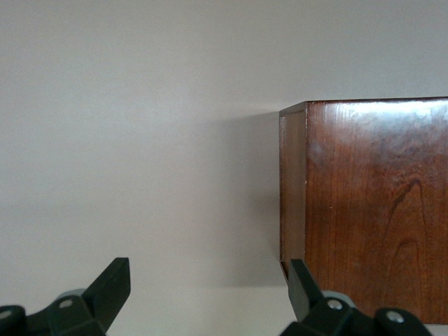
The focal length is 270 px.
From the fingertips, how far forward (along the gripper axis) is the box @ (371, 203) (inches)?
Something like 9 in.
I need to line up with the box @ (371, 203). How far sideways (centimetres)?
For the box @ (371, 203): 22 cm right.
